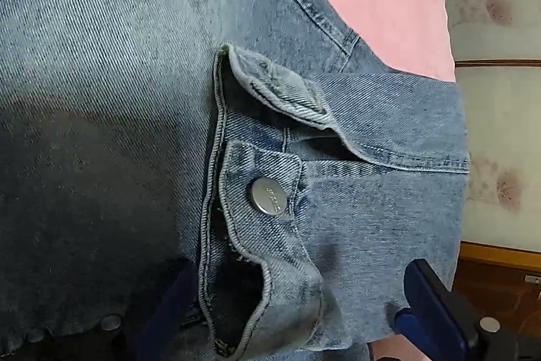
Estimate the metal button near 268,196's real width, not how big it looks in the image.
1.8 centimeters
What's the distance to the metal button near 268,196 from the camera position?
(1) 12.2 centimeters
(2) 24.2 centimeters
1
